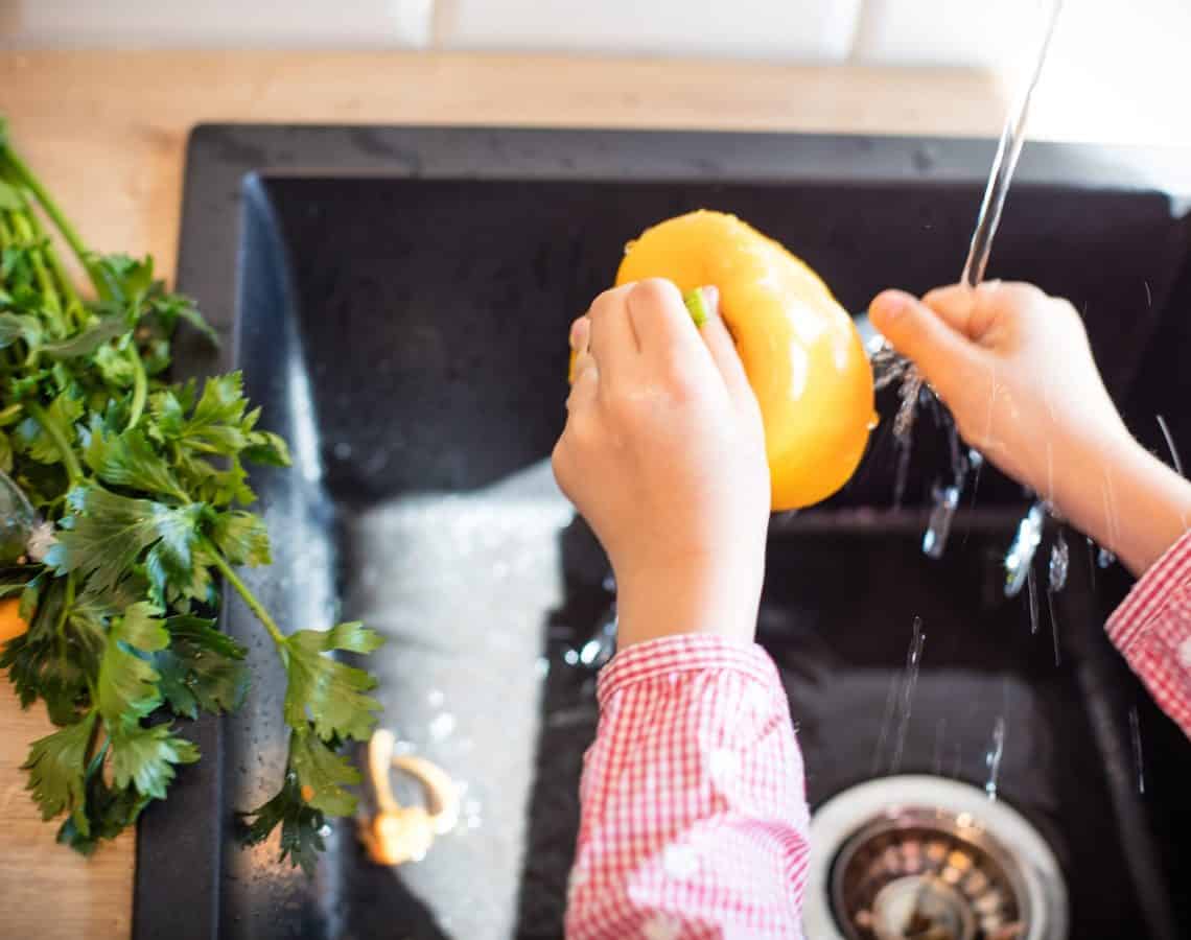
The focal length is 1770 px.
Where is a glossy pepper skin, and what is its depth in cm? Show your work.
Position in the image: (775, 346)
Edges: (692, 212), (854, 472)
Size in pixels = √((854 − 692)² + (472 − 212)²) = 306 px
Real size ≈ 11.5 cm
Depth = focal length × real size ÷ size in pixels = 1770 × 11.5 ÷ 306 = 66.5 cm
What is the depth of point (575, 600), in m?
0.83
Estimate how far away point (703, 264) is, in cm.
67.6
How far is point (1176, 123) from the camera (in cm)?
76.6
